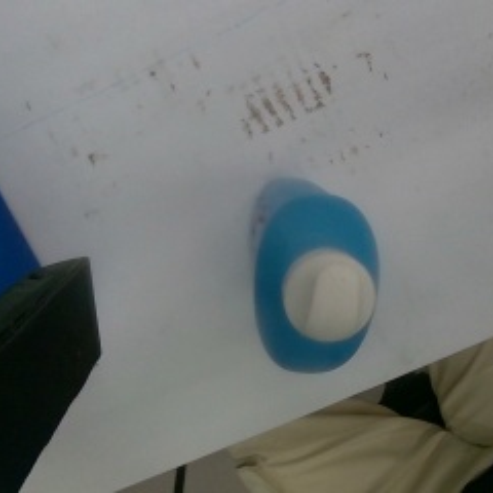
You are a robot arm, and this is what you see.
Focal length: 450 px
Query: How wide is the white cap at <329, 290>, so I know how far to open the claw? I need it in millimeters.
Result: 31 millimeters
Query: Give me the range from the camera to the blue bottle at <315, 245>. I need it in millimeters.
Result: 167 millimeters
